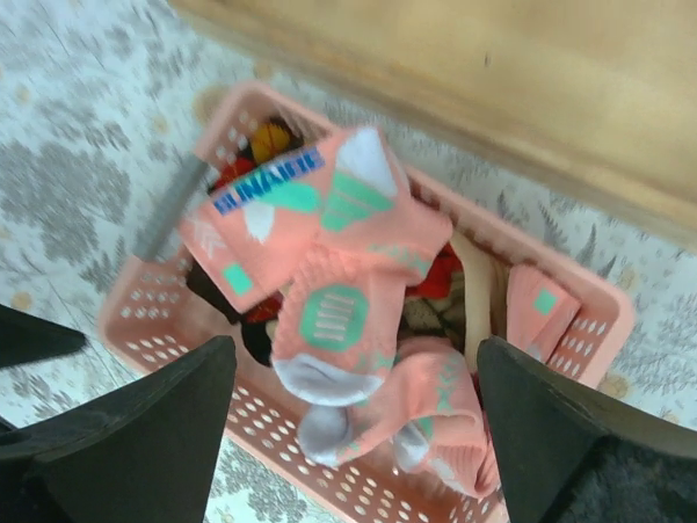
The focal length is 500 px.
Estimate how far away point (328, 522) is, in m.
0.40
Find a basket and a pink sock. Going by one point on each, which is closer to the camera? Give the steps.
Basket: pixel (157, 321), depth ≈ 39.8 cm
Pink sock: pixel (383, 238), depth ≈ 34.2 cm
Depths: 34.2 < 39.8
Closer: pink sock
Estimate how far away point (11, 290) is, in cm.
45.5
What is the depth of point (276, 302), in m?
0.39
